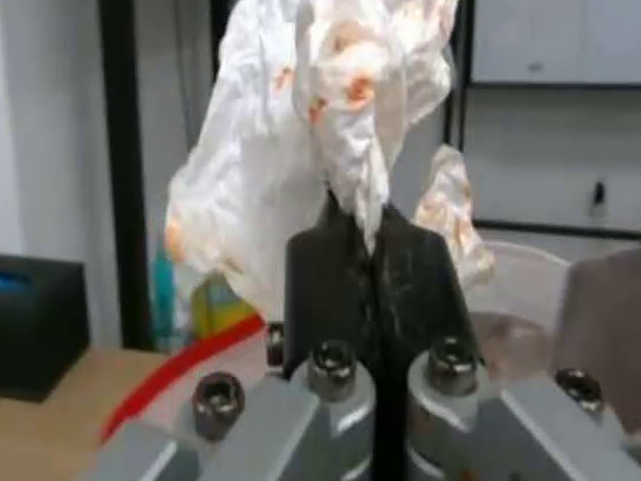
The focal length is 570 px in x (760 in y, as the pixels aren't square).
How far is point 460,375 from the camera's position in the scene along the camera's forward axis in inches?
3.67

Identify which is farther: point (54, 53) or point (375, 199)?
point (54, 53)

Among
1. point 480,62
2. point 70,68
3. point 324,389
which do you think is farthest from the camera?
point 480,62

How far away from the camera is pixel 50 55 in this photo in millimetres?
817

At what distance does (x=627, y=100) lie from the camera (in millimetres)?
2681

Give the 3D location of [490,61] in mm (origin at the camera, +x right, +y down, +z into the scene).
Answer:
(759, -605, 2547)

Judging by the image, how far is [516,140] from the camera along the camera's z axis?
2.808 metres

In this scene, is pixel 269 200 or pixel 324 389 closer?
pixel 324 389

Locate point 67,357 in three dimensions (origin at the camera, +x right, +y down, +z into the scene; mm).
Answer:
(-339, 117, 750)

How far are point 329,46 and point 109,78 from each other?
2.668ft

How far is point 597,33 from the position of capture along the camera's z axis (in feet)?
8.077

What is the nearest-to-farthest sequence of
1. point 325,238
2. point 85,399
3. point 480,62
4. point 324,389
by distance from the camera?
1. point 324,389
2. point 325,238
3. point 85,399
4. point 480,62

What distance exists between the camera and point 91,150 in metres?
0.935

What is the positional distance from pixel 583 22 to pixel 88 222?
88.72 inches

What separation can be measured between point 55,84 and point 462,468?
876 millimetres

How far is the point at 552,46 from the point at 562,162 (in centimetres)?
50.2

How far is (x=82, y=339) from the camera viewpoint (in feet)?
2.579

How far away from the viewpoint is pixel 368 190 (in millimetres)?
126

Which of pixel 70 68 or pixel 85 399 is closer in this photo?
pixel 85 399

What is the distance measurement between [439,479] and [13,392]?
0.735 m

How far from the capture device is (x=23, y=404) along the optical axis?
27.34 inches

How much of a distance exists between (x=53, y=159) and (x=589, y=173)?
102.71 inches

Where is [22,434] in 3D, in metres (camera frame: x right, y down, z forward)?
(-0.345, 0.169, 0.650)
